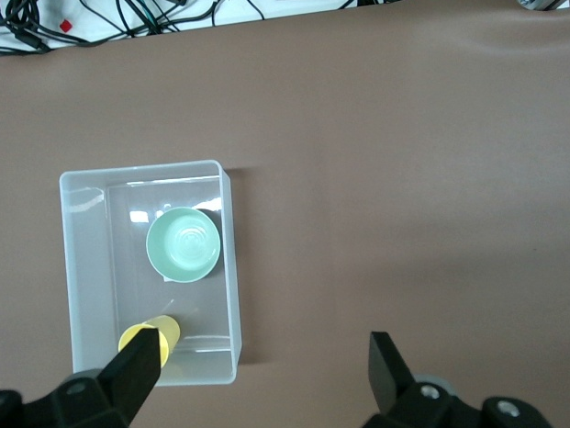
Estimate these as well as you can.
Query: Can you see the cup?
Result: Yes
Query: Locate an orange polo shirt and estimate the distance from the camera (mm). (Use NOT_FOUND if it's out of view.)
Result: NOT_FOUND
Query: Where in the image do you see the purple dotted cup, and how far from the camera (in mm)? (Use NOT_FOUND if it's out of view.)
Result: NOT_FOUND
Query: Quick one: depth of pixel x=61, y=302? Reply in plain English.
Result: The photo places pixel x=61, y=302 at a depth of 618 mm.
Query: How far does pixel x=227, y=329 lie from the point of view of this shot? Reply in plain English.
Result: The distance between the lens and pixel x=227, y=329 is 605 mm.
